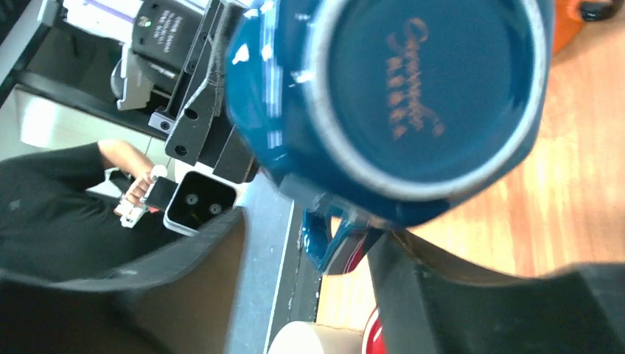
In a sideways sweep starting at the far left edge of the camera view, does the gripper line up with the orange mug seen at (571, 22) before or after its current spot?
after
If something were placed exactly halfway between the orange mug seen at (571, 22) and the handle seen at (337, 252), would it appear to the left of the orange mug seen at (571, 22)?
yes
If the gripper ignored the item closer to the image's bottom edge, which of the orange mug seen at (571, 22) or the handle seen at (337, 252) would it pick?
the orange mug
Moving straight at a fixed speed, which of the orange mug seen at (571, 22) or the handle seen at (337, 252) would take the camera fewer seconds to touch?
the handle
